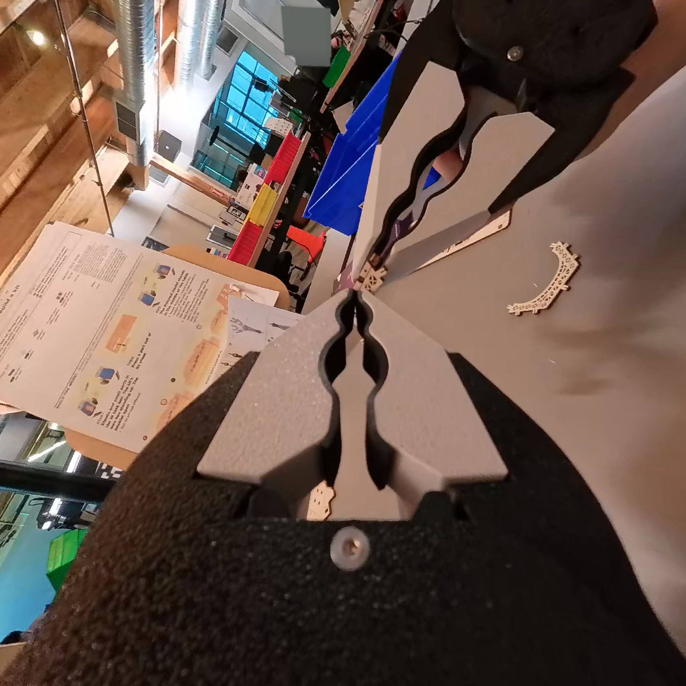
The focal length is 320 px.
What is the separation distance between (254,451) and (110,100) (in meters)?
7.04

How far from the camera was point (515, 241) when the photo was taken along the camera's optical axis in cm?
27.3

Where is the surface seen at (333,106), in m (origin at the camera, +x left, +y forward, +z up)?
(0.091, 3.126, 2.377)

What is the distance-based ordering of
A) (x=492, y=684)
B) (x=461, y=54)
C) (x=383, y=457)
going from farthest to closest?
(x=461, y=54) → (x=383, y=457) → (x=492, y=684)

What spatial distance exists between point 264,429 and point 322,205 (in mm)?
560

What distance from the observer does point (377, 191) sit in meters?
0.14

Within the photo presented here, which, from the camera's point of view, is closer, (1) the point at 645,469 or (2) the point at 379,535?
(2) the point at 379,535

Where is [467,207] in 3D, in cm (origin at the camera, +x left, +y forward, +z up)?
(-5.4, 13.6, 5.9)

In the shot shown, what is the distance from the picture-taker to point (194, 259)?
1.753ft

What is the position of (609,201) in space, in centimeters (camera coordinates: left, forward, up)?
(-18.4, 21.3, 9.8)

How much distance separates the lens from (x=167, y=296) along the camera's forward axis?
52.0 cm

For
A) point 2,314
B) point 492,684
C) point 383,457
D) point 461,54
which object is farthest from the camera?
point 2,314

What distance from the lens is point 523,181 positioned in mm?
130

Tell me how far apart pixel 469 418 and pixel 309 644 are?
5.2 cm

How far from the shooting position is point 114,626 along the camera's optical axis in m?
0.04

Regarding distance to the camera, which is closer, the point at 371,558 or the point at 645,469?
the point at 371,558

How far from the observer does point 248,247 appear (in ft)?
6.34

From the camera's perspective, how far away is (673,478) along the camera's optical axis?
0.14m

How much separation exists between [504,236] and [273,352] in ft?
0.89

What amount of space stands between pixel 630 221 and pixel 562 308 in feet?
0.22

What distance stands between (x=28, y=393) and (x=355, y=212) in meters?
0.58

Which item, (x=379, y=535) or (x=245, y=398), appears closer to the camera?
(x=379, y=535)

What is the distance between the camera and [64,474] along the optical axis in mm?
696
